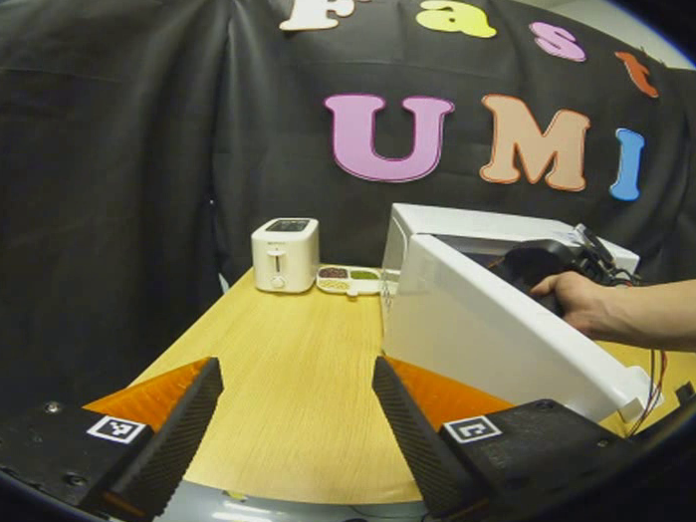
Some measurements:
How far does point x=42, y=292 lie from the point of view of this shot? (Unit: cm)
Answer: 35.0 centimeters
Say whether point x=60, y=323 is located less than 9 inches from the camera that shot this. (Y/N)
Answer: N
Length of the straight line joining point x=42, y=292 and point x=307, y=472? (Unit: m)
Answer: 0.522 meters
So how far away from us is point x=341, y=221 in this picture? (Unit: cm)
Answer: 83.9 centimeters
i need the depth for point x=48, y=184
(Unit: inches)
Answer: 12.8 inches
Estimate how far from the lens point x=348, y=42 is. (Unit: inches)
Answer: 24.6 inches
